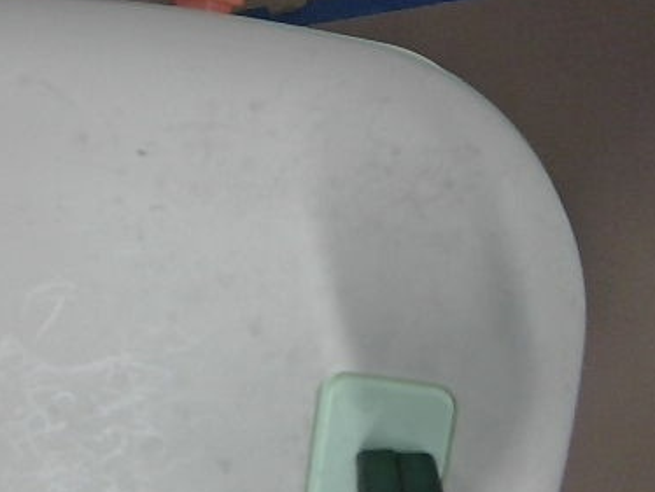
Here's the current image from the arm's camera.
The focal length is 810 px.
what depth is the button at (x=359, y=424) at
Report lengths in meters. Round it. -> It's about 0.15 m away.
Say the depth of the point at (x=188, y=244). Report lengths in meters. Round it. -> Its depth is about 0.15 m.
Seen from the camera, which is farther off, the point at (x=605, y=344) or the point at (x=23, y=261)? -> Probably the point at (x=605, y=344).
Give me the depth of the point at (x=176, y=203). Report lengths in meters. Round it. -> Looks like 0.15 m.
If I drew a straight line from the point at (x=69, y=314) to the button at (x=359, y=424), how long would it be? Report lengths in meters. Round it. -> I get 0.06 m.
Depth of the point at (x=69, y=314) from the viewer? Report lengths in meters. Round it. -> 0.16 m, roughly.
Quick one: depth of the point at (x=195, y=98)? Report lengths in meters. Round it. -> It's roughly 0.15 m from the lens.
